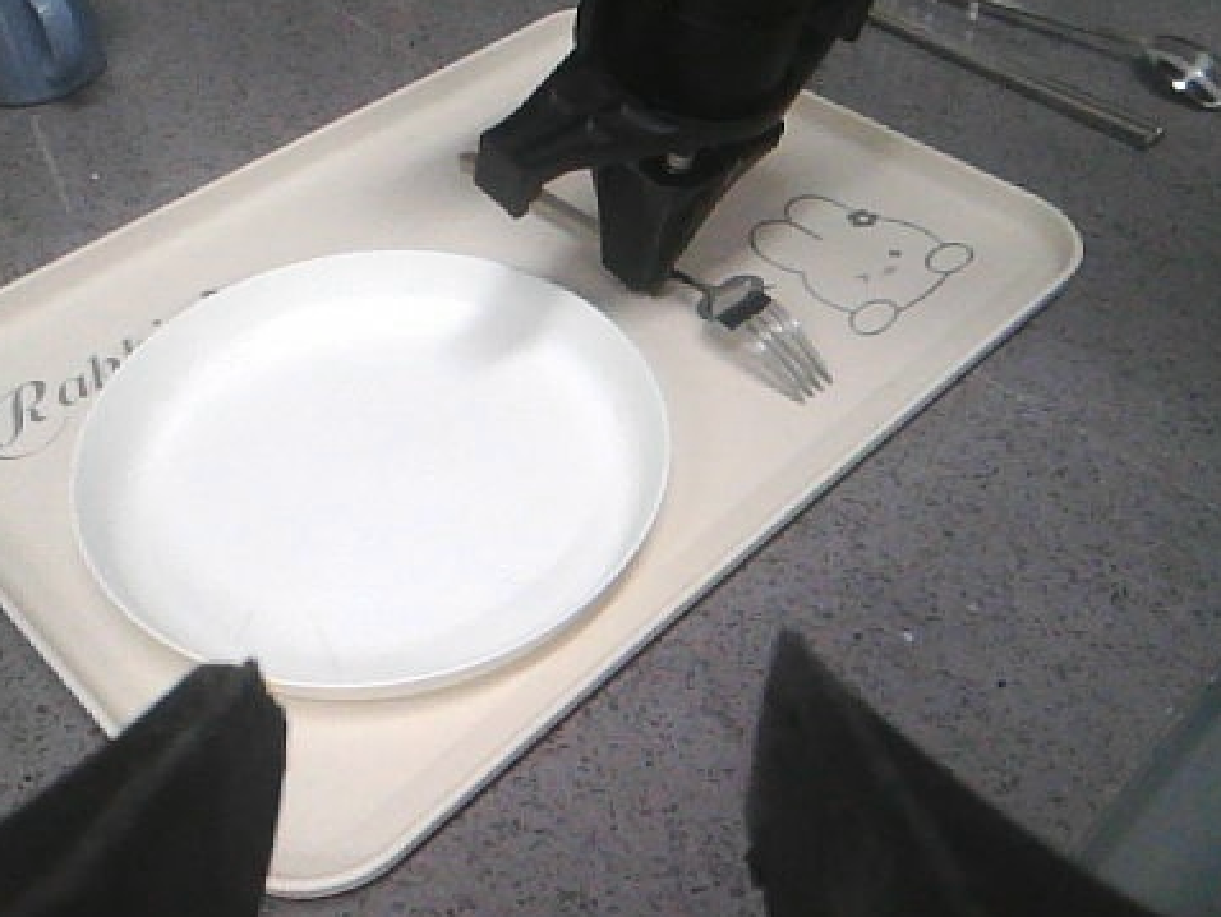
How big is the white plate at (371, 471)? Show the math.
Actual size ≈ 18.0 cm
Opposite edges: (75, 475), (665, 475)
Size in pixels = 665 − 75 = 590 px
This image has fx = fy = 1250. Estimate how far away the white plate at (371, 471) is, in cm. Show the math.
Distance = focal length × actual size / size in pixels = 1250 × 18.0 / 590 = 38.1 cm
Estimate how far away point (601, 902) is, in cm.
30.9
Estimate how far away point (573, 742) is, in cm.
33.9
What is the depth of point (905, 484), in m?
0.40
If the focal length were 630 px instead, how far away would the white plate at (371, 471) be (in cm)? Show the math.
Distance = focal length × actual size / size in pixels = 630 × 18.0 / 590 = 19.2 cm
